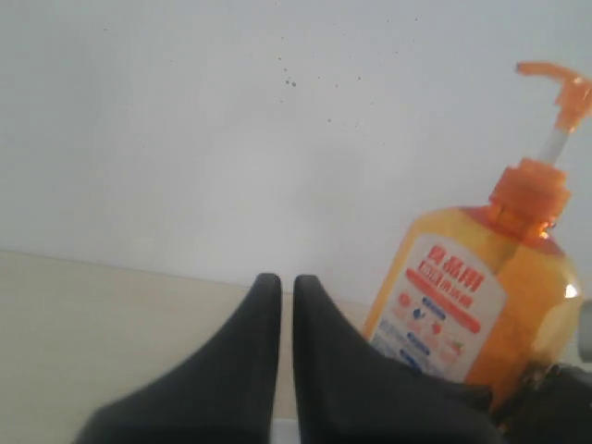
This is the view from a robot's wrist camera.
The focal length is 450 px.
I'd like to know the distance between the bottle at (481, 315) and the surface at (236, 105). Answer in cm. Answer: 48.3 centimeters or so.
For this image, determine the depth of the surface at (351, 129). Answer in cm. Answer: The camera is 67.0 centimeters from the surface at (351, 129).
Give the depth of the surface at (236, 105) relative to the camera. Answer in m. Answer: It's 0.654 meters away.
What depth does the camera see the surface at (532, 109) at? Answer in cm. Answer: Somewhere near 67.0 centimeters.
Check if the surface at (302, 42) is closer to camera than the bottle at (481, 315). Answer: No.
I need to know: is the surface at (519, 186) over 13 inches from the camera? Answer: No.
